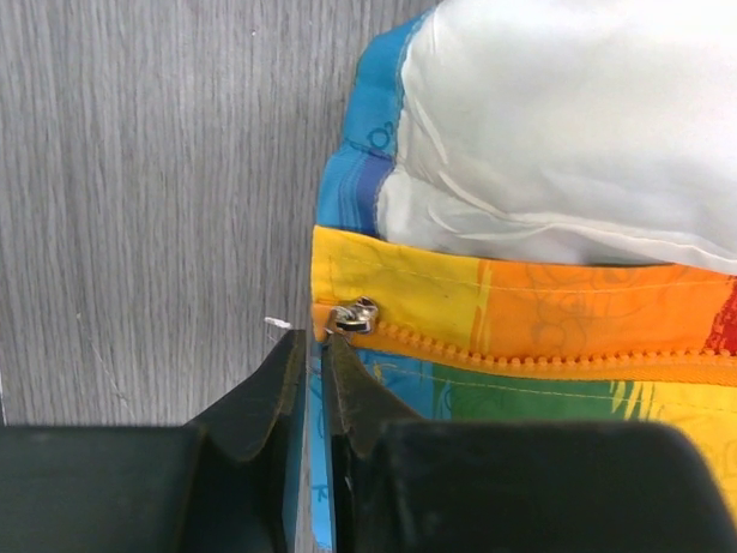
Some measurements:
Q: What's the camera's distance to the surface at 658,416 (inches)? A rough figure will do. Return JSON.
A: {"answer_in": 6}
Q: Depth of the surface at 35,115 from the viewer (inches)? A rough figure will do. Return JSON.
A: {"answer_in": 6}
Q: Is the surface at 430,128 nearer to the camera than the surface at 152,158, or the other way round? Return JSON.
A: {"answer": "surface at 430,128"}
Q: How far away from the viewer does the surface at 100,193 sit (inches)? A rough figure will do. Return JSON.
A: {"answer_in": 6}
